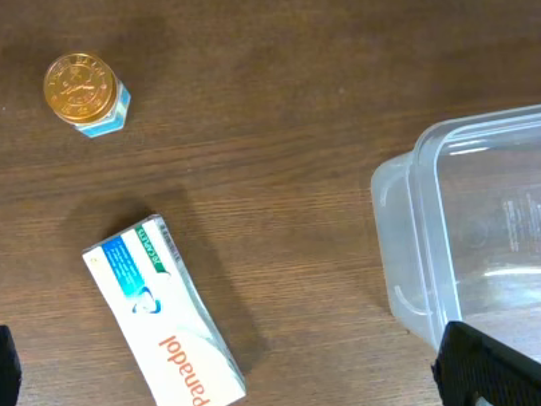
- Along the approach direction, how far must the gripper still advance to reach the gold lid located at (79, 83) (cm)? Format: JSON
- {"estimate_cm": 17.2}
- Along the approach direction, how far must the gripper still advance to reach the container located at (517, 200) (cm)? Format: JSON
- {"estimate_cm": 19.5}
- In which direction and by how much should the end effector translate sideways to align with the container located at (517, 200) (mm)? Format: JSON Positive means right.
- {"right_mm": 198}
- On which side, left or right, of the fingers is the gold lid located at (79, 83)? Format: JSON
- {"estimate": "left"}
